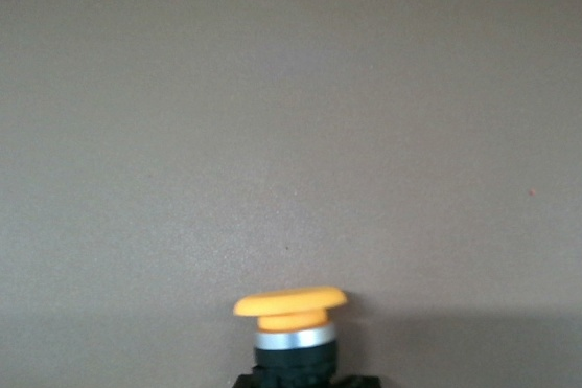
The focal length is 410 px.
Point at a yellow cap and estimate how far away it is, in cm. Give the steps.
Position in the image: (294, 310)
Edge pixels: (237, 314), (336, 306)
Size in pixels = sqrt((336 - 237)^2 + (314 - 306)^2) = 99 px
Real size: about 3.5 cm
Distance = focal length * real size / size in pixels = 410 * 3.5 / 99 = 14.5 cm
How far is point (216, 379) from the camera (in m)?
0.164
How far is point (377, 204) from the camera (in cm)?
16.6
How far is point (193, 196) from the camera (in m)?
0.173
